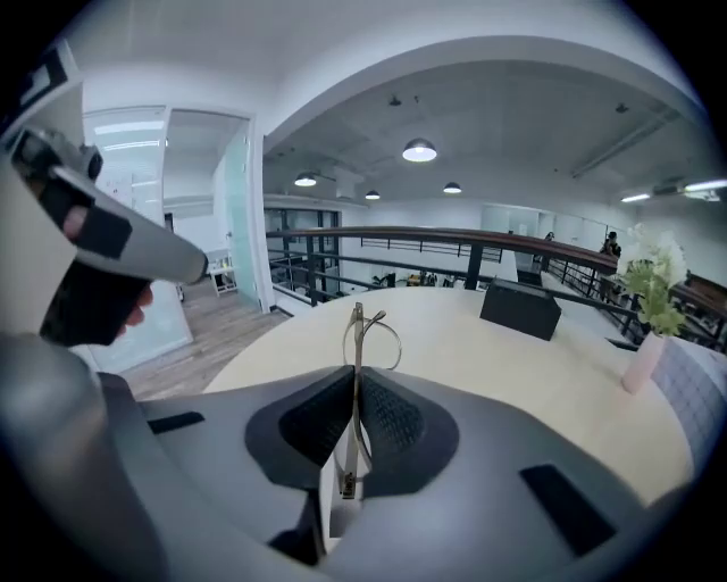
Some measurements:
Work out which of the spot at (277, 202) and the spot at (432, 234) is closer to the camera. The spot at (432, 234) is nearer the lens.
Depth estimate for the spot at (242, 272), please. Roughly 2.11 m.
If you measured from the camera, how much farther would the spot at (287, 163) be than the spot at (495, 237)? That's about 3.35 m.
what is distance of the spot at (395, 150) to the camera Estimated at 4.10 m.
Kindly provide the distance between the spot at (395, 150) and the spot at (468, 284). It comes to 5.07 m.
